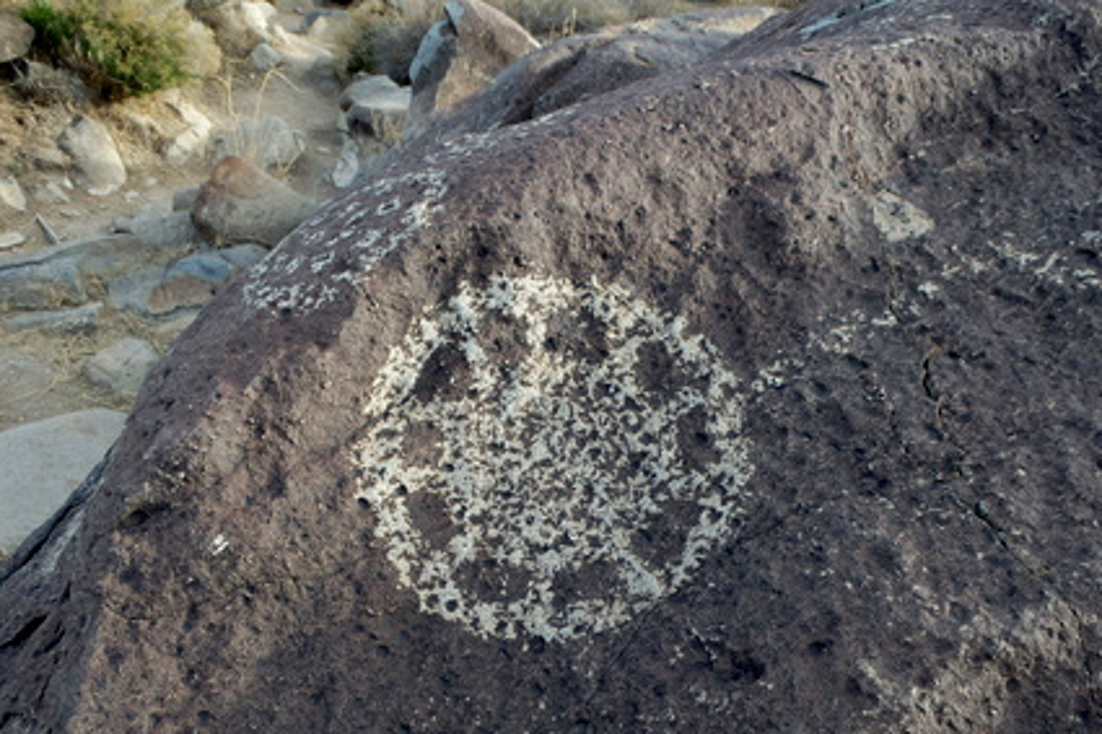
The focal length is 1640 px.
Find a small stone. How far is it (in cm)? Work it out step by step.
Location: (247, 206)
Edge pixels: (195, 203), (312, 211)
Size in pixels = sqrt((312 - 195)^2 + (211 - 203)^2) = 117 px
Physical size: about 35.0 cm
Distance = focal length * physical size / size in pixels = 1640 * 35.0 / 117 = 490.6 cm
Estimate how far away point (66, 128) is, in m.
5.55
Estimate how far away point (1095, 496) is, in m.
2.30
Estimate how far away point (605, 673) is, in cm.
230.1
